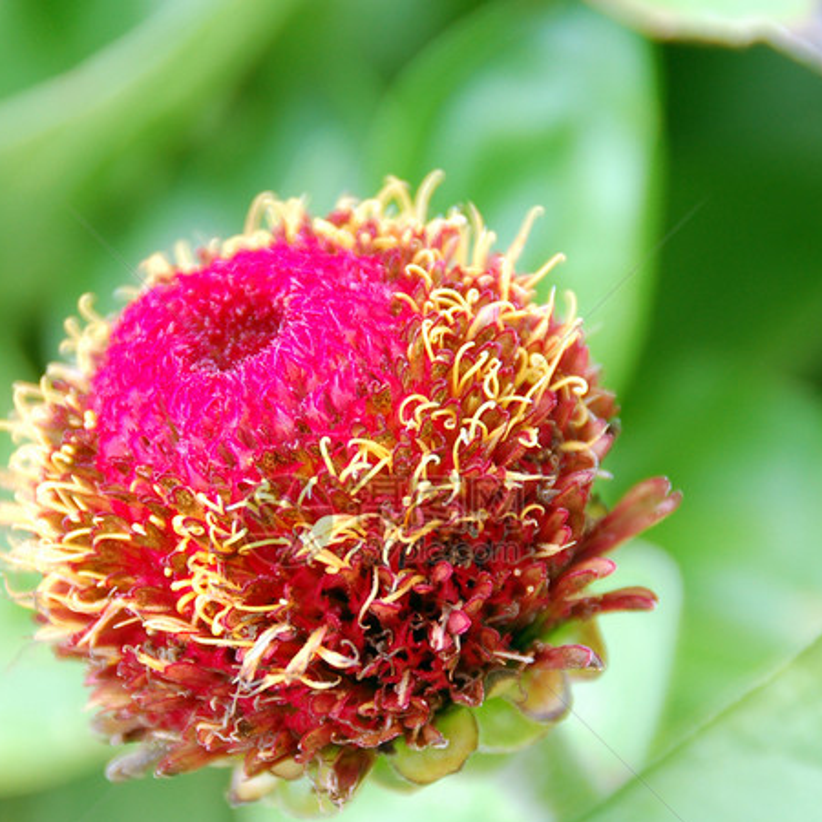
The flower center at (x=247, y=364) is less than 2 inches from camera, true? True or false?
False
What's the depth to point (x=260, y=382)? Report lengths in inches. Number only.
3.7
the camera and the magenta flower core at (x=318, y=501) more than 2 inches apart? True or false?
True
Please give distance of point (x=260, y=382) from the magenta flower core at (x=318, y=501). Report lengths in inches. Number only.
0.2
